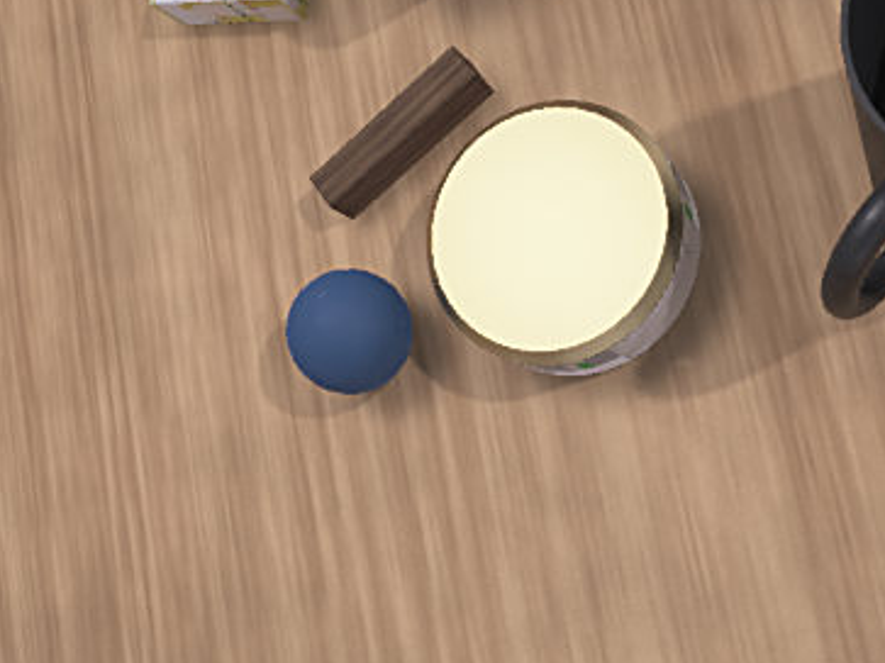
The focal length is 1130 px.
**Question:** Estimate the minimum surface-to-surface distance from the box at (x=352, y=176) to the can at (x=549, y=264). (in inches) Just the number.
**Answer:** 1.0

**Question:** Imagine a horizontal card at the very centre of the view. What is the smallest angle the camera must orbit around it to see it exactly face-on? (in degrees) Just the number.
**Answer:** 26

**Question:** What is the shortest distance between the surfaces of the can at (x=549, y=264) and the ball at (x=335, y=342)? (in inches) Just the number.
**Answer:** 0.6

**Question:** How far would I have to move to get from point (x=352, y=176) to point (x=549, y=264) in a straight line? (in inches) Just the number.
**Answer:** 3.6

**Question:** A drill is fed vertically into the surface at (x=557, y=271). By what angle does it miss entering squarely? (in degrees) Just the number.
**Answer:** 0

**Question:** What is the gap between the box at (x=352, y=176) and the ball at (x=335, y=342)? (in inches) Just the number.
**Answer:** 1.0

